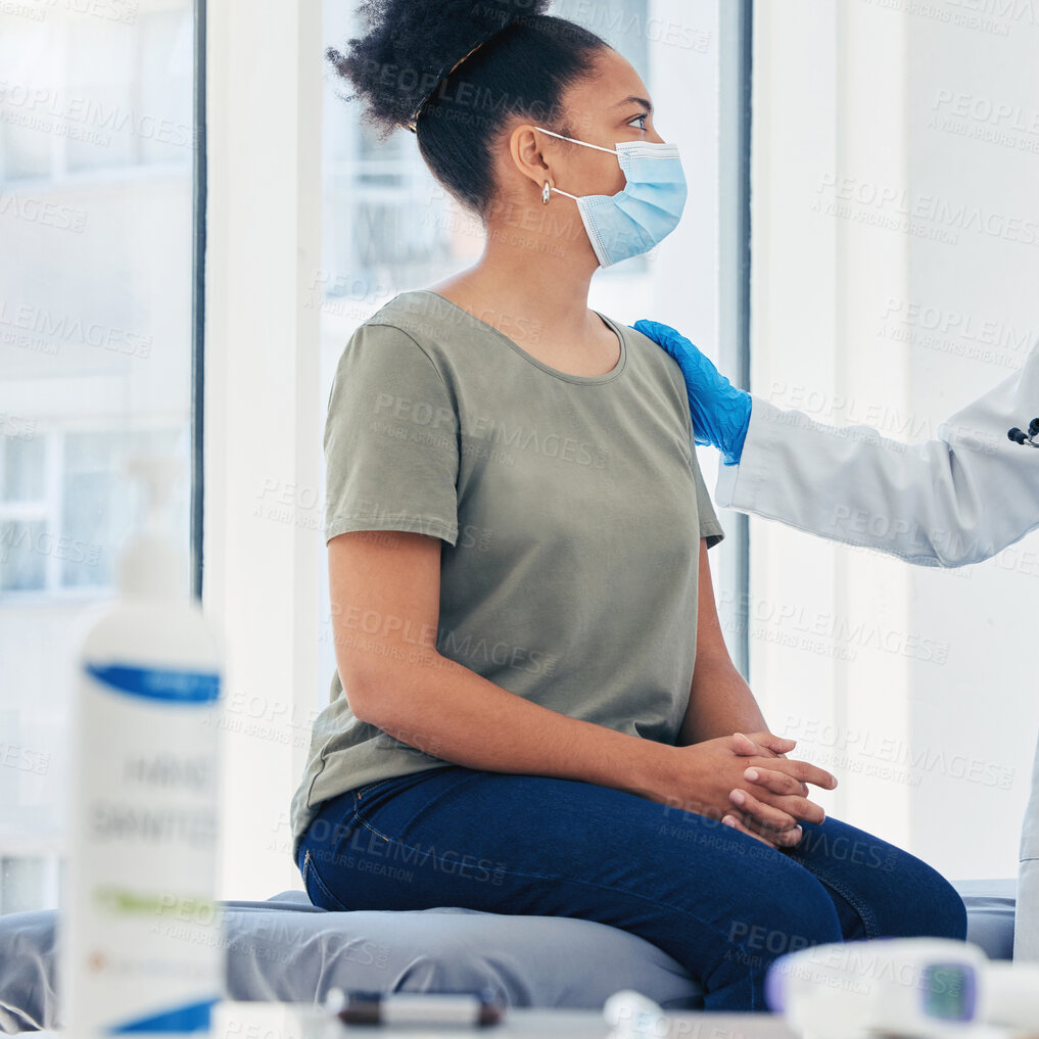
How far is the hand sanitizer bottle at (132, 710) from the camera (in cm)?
182.5
